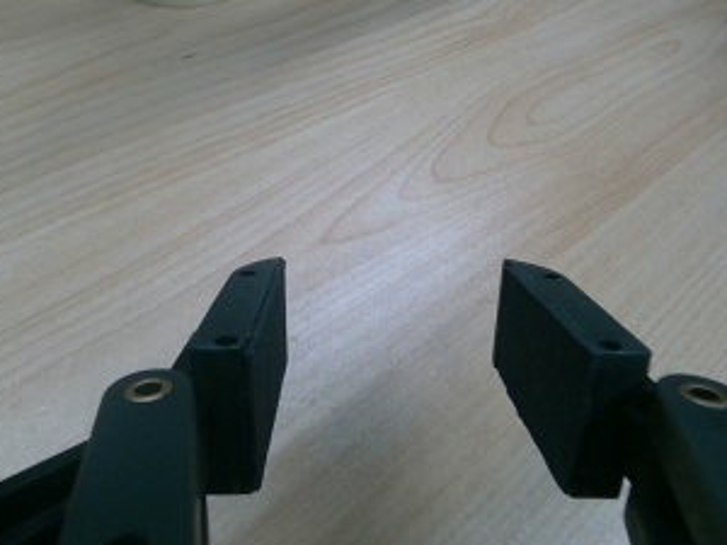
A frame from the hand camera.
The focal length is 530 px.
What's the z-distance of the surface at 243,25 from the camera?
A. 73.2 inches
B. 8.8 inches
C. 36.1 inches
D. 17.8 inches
B.
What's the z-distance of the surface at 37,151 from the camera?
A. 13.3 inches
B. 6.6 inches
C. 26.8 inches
B.
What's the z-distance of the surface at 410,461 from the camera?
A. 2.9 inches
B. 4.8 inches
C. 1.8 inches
B.
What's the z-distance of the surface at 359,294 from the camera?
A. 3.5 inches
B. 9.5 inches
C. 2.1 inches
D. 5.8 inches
D.
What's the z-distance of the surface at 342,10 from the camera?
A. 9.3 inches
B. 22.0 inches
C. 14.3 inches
A.
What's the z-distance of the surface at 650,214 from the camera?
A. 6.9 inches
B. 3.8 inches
A.
